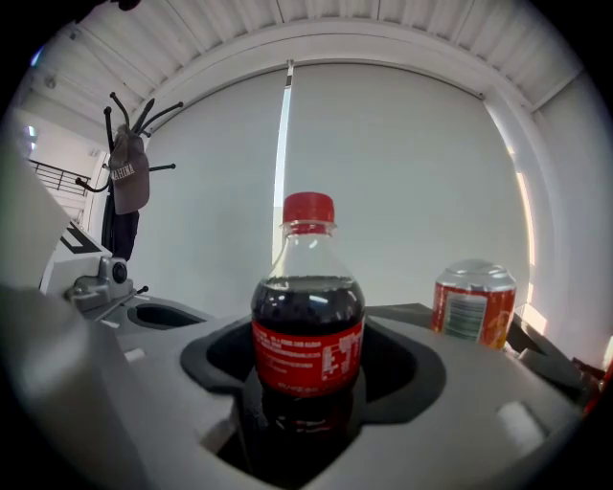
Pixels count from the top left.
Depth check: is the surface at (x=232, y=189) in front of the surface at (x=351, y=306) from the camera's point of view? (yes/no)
no
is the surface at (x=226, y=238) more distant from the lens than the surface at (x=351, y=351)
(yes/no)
yes
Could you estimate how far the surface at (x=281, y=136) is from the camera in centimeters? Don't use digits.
sixty-two centimetres
